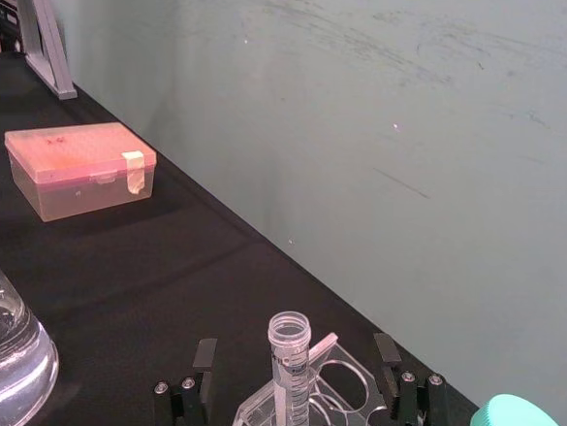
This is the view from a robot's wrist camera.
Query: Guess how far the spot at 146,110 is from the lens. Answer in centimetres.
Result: 114.3 centimetres.
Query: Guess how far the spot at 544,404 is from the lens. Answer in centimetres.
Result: 61.3 centimetres.
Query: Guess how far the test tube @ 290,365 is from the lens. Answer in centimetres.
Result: 16.1 centimetres.
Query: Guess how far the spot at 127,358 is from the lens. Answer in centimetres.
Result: 26.4 centimetres.
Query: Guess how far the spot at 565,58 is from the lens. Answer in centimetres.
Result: 47.7 centimetres.
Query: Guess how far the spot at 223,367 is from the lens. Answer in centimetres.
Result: 27.6 centimetres.
